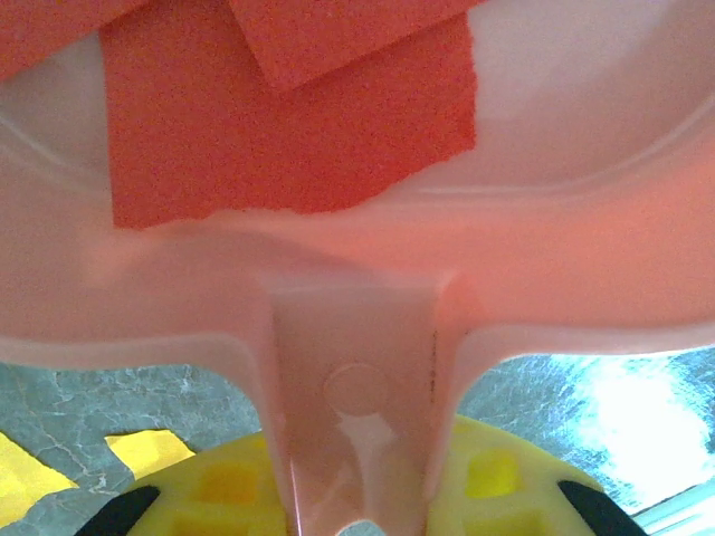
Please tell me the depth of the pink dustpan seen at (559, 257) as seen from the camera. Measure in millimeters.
65

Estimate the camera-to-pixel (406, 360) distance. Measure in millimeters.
63

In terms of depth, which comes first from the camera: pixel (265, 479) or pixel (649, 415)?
pixel (265, 479)

